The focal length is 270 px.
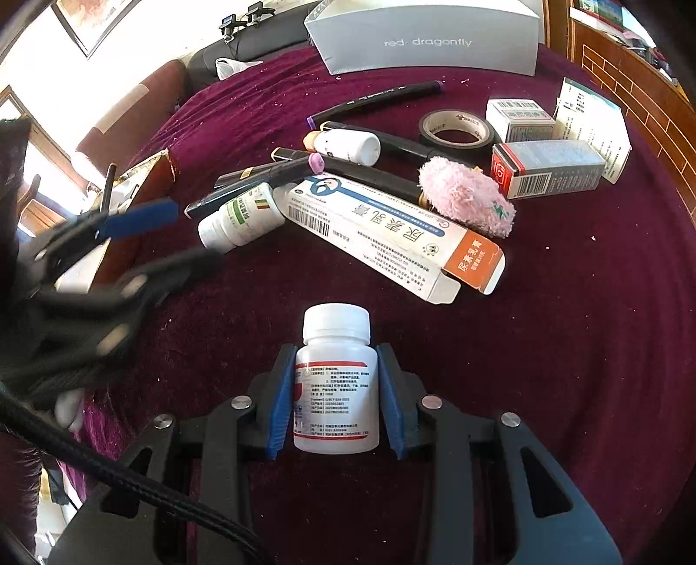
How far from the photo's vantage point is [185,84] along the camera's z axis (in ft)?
3.650

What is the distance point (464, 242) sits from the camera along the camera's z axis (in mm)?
112

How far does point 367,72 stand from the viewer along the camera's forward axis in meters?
0.271

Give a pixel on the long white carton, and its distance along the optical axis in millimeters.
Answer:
(391,234), 125 millimeters

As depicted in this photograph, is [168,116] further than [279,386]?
Yes

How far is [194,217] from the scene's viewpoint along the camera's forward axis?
0.699 ft

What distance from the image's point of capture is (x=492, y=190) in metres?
0.115

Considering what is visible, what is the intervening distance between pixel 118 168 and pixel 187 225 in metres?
1.323

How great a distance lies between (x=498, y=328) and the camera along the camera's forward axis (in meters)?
0.113

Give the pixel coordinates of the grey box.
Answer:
(429, 37)

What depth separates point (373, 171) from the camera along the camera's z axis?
161mm

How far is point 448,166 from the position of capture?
12.0 cm

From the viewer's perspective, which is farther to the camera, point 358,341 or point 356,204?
point 356,204

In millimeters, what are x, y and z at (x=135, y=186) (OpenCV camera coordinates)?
(-256, -128, 258)

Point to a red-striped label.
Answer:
(336, 383)

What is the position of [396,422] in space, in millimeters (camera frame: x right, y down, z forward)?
(19, 42, 72)

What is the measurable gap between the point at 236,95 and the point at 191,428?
1.695 ft

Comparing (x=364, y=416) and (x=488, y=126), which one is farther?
(x=488, y=126)

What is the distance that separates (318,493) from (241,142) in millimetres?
332

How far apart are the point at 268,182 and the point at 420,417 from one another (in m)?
0.165
